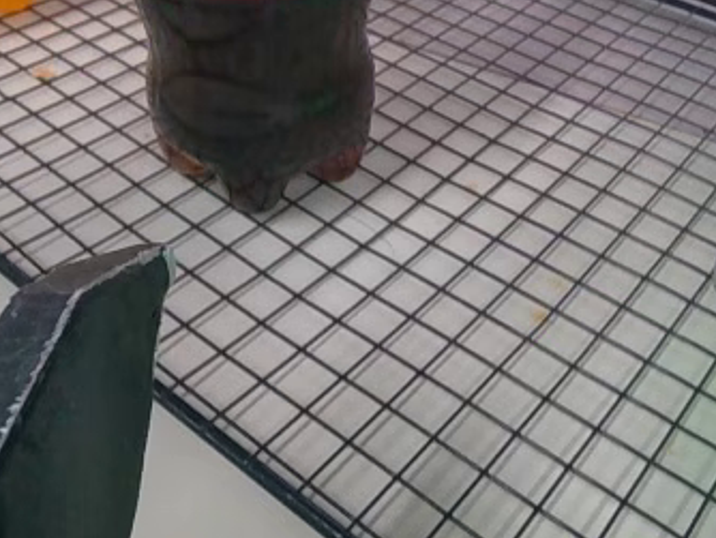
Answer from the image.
[request] which one closer to camera, the point at 31,13 or the point at 386,496?
[reply] The point at 386,496.
[request] depth of the point at 239,331
[reply] 0.212 m.
[request] From where this photo was taken, how far away is the point at 230,217?
[reply] 0.242 m.
[request] Which is closer: the point at 567,88, the point at 144,311?
[reply] The point at 144,311.
[request] Estimate the distance between the camera and the point at 226,253.
[reply] 0.231 m.
[request] Length of the straight line joining the point at 386,496 and the point at 567,88?
[reply] 0.174 m.
